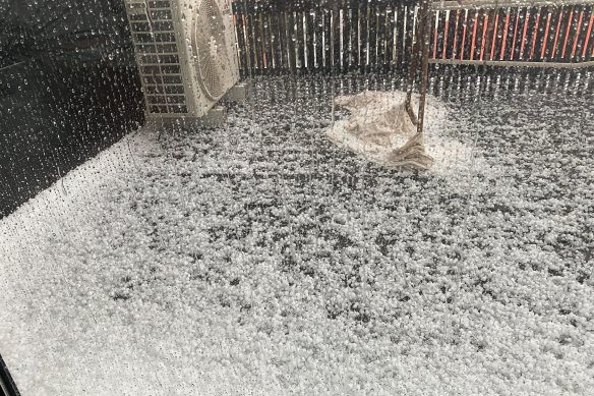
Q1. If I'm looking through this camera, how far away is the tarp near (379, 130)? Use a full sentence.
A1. The estimated depth of the tarp near (379, 130) from the camera is 338.0 centimetres.

